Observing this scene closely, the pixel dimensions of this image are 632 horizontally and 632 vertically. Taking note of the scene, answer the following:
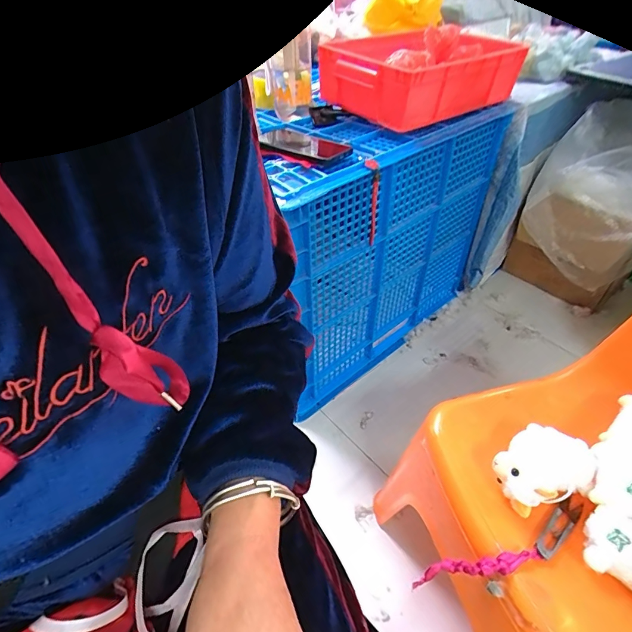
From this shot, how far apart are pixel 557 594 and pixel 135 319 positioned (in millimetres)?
460

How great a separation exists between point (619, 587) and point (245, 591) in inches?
15.98

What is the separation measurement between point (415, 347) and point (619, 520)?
2.080 ft

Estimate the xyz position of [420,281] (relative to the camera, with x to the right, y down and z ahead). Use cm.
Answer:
(24.7, -8.1, 94.0)

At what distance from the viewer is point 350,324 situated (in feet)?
2.772

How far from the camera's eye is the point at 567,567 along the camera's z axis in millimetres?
409

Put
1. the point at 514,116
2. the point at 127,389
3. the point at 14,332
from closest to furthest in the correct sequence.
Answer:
the point at 14,332 < the point at 127,389 < the point at 514,116

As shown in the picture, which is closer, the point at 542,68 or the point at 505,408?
the point at 505,408

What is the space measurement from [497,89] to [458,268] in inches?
16.72

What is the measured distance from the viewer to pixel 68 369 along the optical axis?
8.53 inches

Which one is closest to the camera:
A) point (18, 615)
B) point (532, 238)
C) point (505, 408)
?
point (18, 615)

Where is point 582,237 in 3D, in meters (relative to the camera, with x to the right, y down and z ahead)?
(0.657, -0.193, 0.979)

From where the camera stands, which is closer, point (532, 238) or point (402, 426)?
point (402, 426)

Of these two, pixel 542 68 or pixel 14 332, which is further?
pixel 542 68

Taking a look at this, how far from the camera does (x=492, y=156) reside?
85.5 cm

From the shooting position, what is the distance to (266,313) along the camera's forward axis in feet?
1.171

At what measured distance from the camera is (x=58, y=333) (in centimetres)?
20.9

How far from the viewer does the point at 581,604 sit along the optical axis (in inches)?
14.99

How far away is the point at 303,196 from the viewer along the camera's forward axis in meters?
0.562

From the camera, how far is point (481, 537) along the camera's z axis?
423 mm

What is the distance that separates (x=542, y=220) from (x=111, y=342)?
1.031m

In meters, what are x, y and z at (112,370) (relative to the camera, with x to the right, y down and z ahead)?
(-0.115, 0.031, 0.224)
